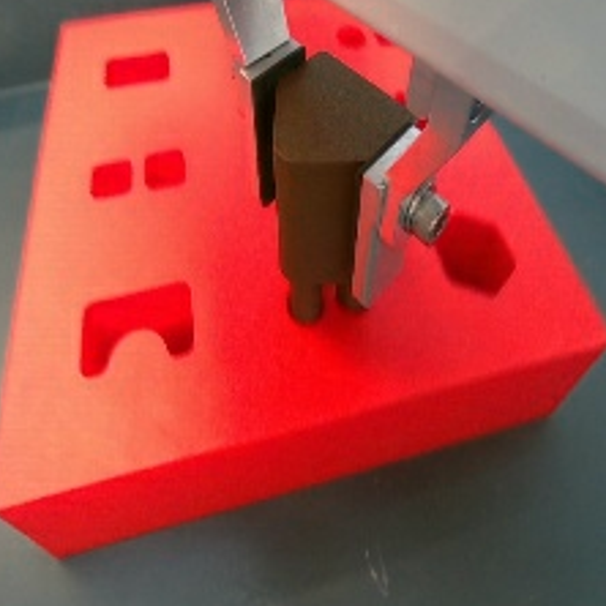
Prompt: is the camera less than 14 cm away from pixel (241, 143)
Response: no

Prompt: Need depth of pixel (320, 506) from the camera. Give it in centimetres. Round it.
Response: 18

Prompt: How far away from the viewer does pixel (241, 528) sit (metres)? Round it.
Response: 0.18

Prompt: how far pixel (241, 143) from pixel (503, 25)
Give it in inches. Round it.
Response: 6

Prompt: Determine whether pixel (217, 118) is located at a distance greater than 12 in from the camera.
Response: no

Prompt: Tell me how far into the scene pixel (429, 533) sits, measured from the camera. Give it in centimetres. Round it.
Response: 18

